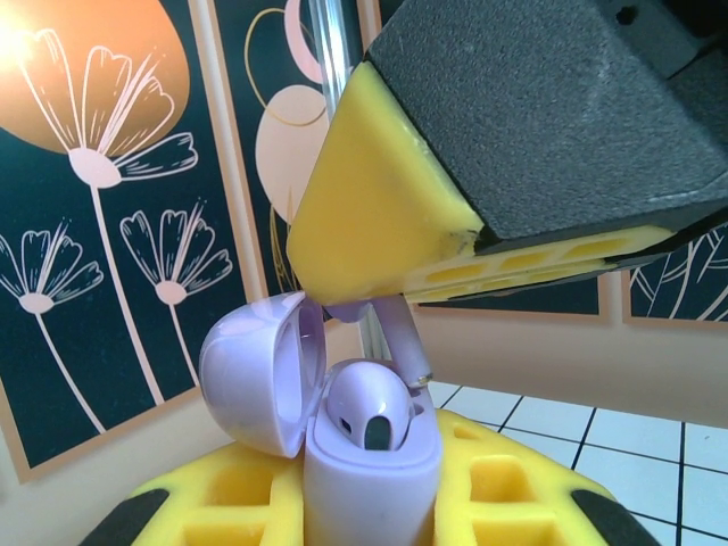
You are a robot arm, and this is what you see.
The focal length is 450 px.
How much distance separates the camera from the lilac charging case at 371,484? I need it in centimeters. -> 5.7
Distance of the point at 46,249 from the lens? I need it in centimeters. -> 47.0
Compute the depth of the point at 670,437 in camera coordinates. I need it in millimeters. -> 536
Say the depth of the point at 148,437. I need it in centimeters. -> 55.8
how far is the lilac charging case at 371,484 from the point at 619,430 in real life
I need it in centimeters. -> 62.4
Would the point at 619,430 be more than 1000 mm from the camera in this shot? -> no
